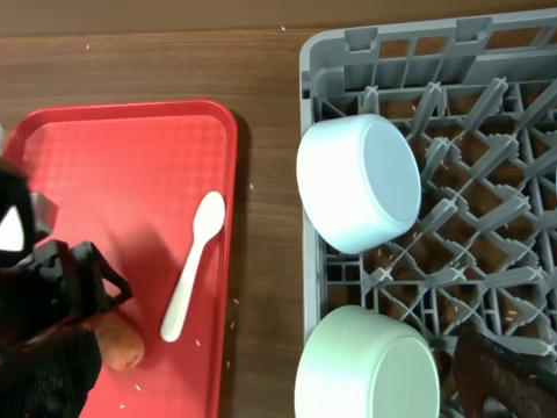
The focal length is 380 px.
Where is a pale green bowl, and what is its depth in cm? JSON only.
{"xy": [369, 366], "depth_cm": 23.4}
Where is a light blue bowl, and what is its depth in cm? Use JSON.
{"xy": [360, 179], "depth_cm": 26.8}
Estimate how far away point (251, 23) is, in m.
0.468
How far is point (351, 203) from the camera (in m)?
0.273
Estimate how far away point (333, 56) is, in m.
0.359
